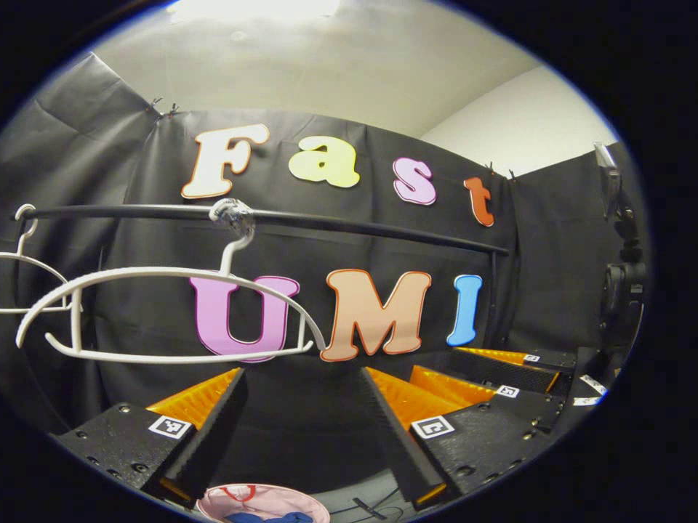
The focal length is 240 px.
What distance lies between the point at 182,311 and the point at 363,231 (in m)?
0.543

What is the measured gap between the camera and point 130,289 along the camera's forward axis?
0.439 metres

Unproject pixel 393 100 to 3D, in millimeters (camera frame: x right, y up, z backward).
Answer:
(378, 1246, -1222)

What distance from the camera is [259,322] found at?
56.5 centimetres

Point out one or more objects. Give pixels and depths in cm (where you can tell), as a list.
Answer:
- rail (348, 224): 25.5 cm
- pink laundry hamper (266, 503)

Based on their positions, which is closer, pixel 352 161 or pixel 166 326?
pixel 166 326

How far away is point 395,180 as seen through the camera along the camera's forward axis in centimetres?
72.5

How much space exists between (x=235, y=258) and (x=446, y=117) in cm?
186.3

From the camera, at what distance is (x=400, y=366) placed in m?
0.620

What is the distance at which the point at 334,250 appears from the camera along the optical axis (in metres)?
0.607

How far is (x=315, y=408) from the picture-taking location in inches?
21.47

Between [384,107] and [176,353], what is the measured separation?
6.130 ft

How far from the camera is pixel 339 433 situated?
542 millimetres

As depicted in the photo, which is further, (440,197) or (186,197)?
(440,197)

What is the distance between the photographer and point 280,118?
681mm

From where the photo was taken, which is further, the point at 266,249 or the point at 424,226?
the point at 424,226

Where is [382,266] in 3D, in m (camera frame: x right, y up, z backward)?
(0.091, -0.017, -0.633)

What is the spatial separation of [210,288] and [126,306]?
0.292 m
